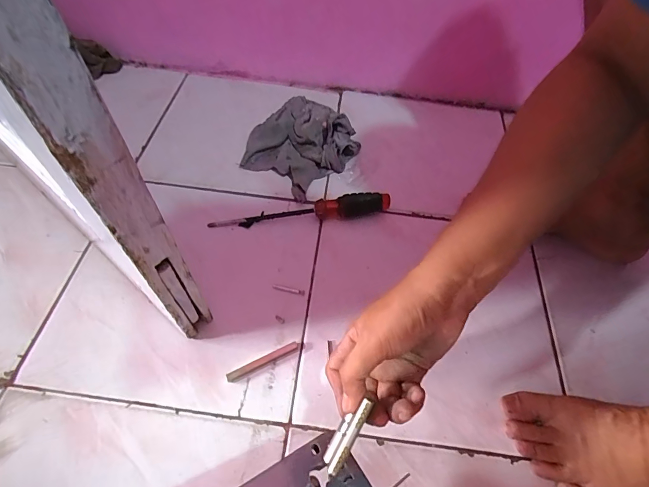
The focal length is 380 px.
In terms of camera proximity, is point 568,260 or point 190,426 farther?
point 568,260

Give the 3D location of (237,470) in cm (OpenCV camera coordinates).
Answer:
(-8.6, 22.2, 36.9)

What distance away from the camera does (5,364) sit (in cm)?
42.0

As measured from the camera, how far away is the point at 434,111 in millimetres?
696

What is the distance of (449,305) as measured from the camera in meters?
0.303

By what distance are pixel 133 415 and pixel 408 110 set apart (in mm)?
631

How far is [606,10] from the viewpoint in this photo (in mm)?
302

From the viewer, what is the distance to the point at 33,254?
513mm

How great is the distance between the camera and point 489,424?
1.325 ft

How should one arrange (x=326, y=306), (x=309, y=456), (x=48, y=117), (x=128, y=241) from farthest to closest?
(x=326, y=306) → (x=309, y=456) → (x=128, y=241) → (x=48, y=117)

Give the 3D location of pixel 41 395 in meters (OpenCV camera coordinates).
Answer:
(-0.303, 0.163, 0.404)

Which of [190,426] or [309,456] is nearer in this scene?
[309,456]

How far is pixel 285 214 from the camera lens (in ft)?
1.756

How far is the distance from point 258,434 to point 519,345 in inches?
12.45

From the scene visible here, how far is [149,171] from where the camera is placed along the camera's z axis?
0.589 meters

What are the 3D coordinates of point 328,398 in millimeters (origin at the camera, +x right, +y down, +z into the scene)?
(5, 169, 410)

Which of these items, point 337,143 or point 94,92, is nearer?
point 94,92

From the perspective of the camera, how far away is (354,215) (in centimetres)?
54.0

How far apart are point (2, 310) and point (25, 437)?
165mm

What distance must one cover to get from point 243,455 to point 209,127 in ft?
1.742

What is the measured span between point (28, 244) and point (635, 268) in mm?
846

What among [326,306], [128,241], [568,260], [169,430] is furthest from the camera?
[568,260]

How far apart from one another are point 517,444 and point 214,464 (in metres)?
0.308
